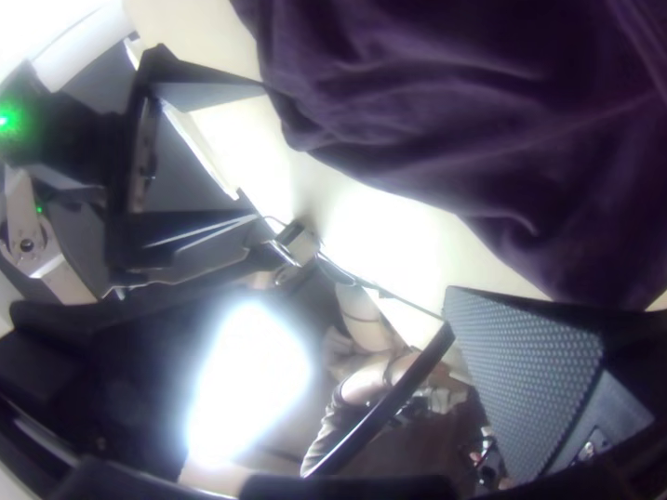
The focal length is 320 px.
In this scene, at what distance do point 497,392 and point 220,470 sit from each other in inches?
96.63

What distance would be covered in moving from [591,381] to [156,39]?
71.9 centimetres

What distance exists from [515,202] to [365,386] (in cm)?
65.8

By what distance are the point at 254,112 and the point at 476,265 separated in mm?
330

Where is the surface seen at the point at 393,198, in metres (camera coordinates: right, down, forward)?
(0.059, -0.050, 0.303)

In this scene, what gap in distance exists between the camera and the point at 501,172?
0.120 metres

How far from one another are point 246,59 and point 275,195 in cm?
33.3

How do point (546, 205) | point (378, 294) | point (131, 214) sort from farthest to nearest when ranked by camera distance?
point (378, 294) > point (131, 214) > point (546, 205)

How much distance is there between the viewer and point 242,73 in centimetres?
32.7

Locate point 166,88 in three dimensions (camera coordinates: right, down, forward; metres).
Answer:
(-0.109, -0.098, 0.164)

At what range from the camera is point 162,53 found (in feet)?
0.509

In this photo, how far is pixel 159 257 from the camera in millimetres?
170

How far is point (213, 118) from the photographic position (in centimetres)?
54.9

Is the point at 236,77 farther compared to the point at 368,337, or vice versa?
the point at 368,337

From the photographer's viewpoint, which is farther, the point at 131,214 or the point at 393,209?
the point at 393,209

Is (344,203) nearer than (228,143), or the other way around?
(344,203)

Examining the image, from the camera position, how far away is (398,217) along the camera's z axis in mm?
327

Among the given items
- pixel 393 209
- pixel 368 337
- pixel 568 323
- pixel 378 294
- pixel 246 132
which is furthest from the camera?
pixel 368 337

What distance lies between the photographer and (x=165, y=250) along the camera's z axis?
168mm

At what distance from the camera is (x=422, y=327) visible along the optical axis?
0.563 metres

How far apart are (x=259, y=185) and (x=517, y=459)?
2.143 ft

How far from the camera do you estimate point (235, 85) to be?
162 millimetres

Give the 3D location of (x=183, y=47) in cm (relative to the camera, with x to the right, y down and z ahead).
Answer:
(-24.6, -31.2, 39.2)
